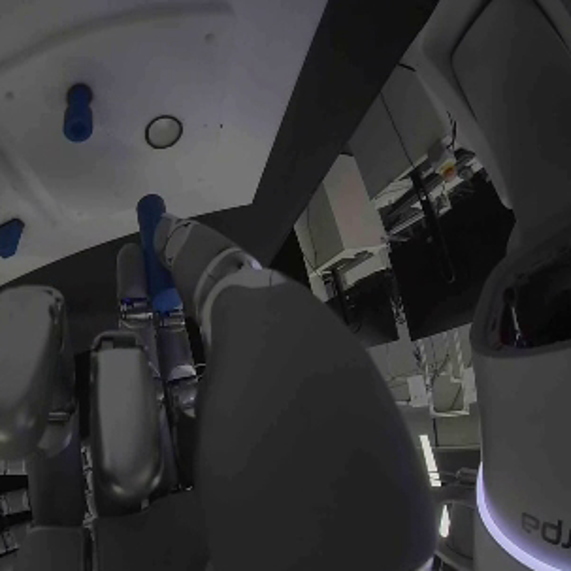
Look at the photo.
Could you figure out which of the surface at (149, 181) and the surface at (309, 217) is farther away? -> the surface at (309, 217)
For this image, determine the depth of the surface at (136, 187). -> approx. 159 mm
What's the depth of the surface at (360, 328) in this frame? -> approx. 1719 mm
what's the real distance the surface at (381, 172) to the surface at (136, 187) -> approx. 1047 mm
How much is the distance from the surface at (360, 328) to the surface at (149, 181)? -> approx. 1697 mm
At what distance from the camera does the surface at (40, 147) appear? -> approx. 86 mm
